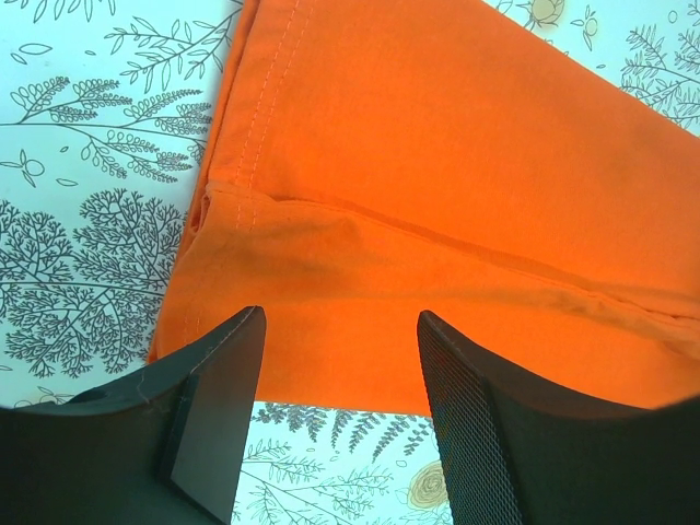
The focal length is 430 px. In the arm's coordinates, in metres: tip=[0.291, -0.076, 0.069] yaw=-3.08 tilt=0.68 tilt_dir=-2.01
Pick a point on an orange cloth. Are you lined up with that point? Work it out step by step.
Orange cloth: pixel (411, 158)
Spot straight below the gripper: (301, 278)
Error right in the picture ≈ 0.053 m
Error up in the picture ≈ 0.052 m
Picture right, in the arm's axes = (cos(yaw), sin(yaw)) = (cos(-3.08), sin(-3.08)) = (-0.998, -0.062)
Picture up, in the arm's axes = (-sin(yaw), cos(yaw)) = (0.062, -0.998)
Move = error right × picture right + error up × picture up = 0.053 × (-0.998, -0.062) + 0.052 × (0.062, -0.998) = (-0.050, -0.055) m
New position = tip + move = (0.291, -0.076) + (-0.050, -0.055) = (0.241, -0.131) m
Length of the move = √((-0.050)² + (-0.055)²) = 0.074 m
Lined up (within 0.02 m)? 0.074 ≥ 0.02, so no
